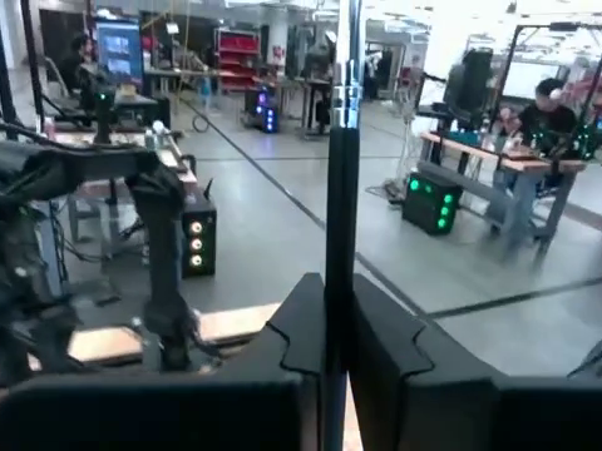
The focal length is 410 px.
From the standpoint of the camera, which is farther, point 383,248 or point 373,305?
point 383,248

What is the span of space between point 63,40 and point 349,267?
419.1cm

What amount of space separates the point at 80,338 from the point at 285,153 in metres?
4.914

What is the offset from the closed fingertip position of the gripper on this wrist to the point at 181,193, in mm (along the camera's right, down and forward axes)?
(-206, -70, 557)

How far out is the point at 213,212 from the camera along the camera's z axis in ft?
8.525

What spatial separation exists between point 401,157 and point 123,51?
3496 mm

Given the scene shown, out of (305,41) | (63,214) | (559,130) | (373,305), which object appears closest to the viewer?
(373,305)

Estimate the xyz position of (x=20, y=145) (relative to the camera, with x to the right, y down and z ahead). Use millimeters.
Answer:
(-295, -84, 422)

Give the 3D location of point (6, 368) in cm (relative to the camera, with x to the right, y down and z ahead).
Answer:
(-27.9, 13.6, 38.1)

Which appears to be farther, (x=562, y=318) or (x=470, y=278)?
(x=470, y=278)

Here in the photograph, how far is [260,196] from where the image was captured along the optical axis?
4.218 metres

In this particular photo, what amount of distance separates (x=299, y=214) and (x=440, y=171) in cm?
139.0

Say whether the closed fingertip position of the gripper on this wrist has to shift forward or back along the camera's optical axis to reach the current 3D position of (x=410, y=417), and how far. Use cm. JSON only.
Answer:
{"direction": "back", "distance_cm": 5.1}

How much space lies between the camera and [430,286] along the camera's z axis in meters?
2.954

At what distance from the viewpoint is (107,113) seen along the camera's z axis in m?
2.452

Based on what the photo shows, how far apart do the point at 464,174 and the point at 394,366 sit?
4225 millimetres

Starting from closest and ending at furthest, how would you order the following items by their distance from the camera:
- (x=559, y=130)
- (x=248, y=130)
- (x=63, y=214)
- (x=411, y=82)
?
(x=63, y=214)
(x=559, y=130)
(x=411, y=82)
(x=248, y=130)

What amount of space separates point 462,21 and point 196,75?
337.7cm

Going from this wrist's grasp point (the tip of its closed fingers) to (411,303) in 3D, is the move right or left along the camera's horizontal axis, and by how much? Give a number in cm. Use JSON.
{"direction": "right", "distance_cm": 73.0}

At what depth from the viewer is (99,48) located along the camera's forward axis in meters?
2.910

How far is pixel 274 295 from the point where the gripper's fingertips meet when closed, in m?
2.563

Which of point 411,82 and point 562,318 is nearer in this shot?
point 562,318

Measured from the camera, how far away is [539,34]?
3.696 metres

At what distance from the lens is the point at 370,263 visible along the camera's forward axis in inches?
124.73

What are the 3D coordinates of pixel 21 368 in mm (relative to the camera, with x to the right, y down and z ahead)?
(-274, 141, 394)

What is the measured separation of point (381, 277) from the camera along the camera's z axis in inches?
118.19

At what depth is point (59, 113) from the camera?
2.705m
